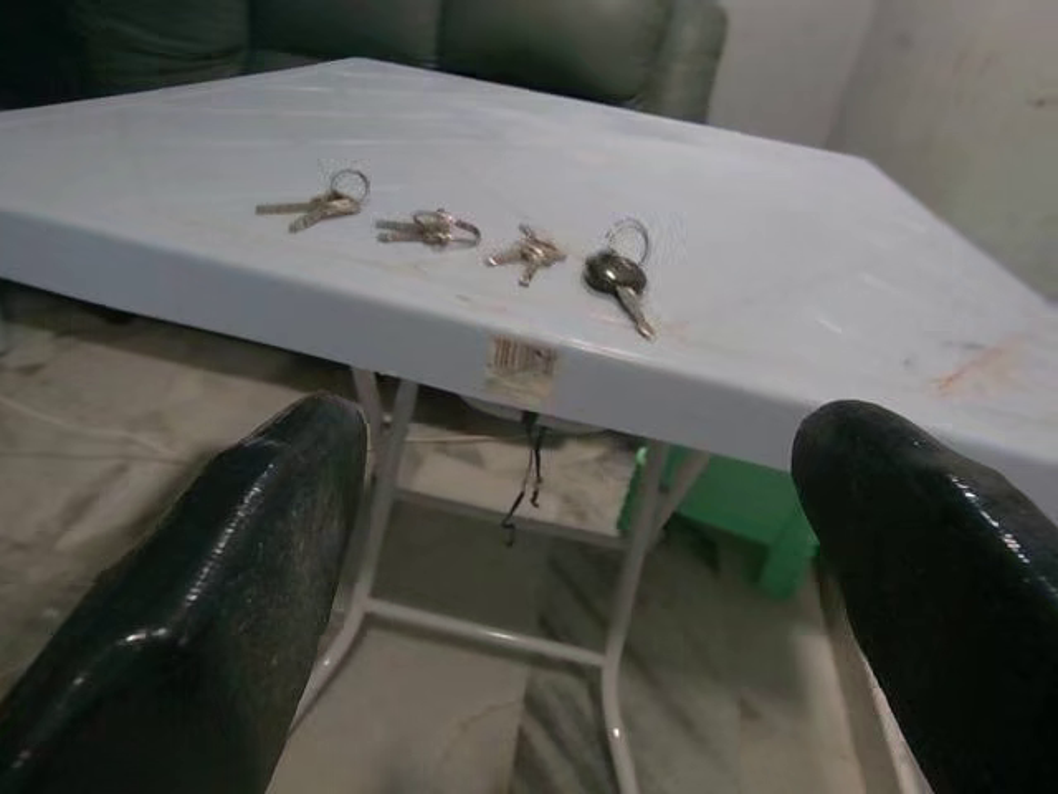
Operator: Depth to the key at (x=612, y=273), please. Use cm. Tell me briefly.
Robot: About 36cm.
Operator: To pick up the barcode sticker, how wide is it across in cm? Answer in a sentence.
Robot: I'd say 3cm.
